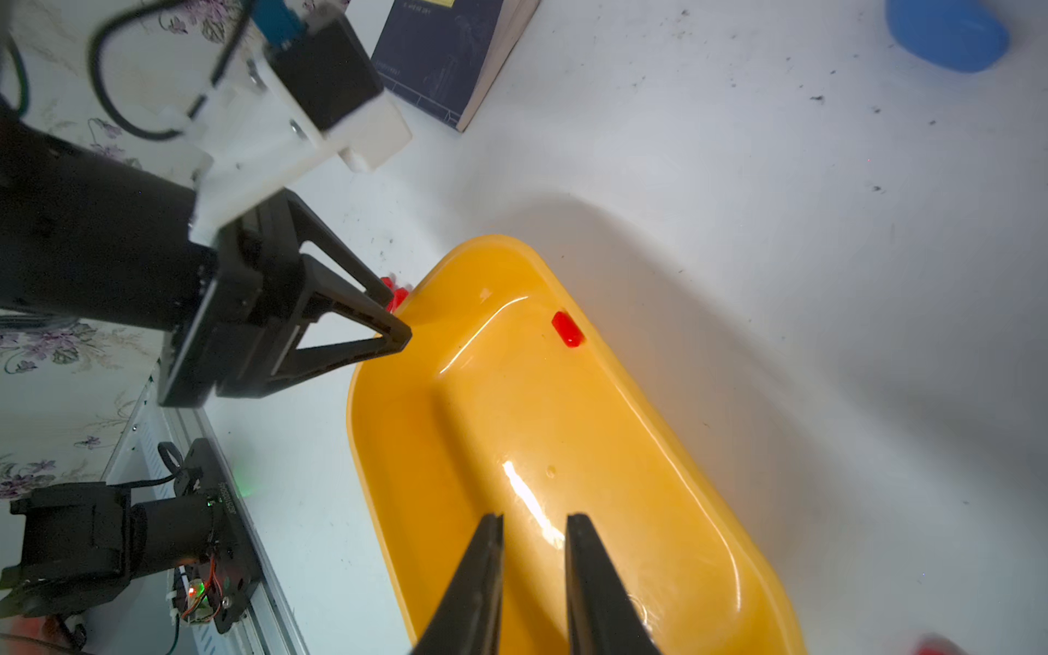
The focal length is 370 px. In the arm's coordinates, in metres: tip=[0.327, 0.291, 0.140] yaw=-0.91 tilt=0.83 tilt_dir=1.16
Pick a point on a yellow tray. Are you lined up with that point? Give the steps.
Yellow tray: pixel (504, 421)
Spot straight below the gripper: (635, 476)
Error right in the image ≈ -0.086 m
Error up in the image ≈ 0.028 m
Image right, in the arm's axes = (cos(yaw), sin(yaw)) = (cos(-0.91), sin(-0.91)) = (0.614, -0.790)
Image up, in the arm's axes = (-sin(yaw), cos(yaw)) = (0.790, 0.614)
Move = error right × image right + error up × image up = -0.086 × (0.614, -0.790) + 0.028 × (0.790, 0.614) = (-0.031, 0.085) m
New position = tip + move = (0.327, 0.291) + (-0.031, 0.085) = (0.296, 0.376) m
Distance to move = √((-0.031)² + 0.085²) = 0.090 m
Lined up (within 0.02 m)? 0.090 ≥ 0.02, so no
